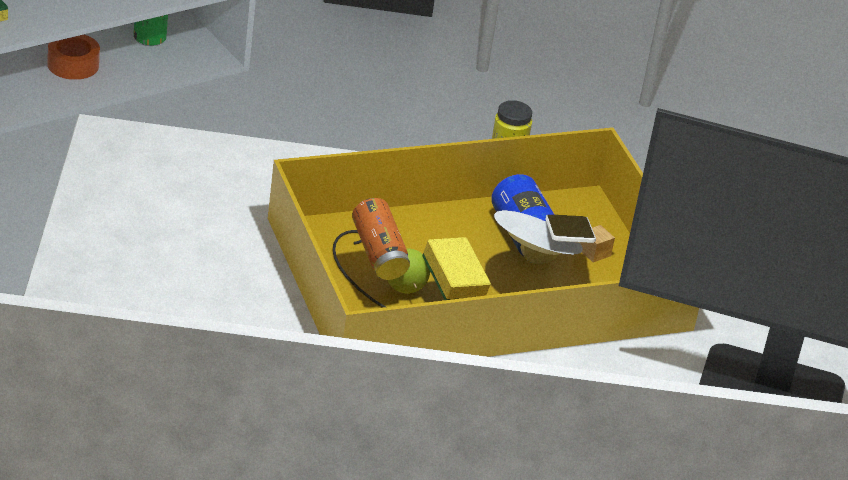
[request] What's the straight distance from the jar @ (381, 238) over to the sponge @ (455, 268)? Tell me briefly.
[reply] Best guess: 0.12 m.
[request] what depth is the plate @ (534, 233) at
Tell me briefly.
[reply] The camera is 3.90 m from the plate @ (534, 233).
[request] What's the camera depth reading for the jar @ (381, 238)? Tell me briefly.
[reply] 3.79 m.
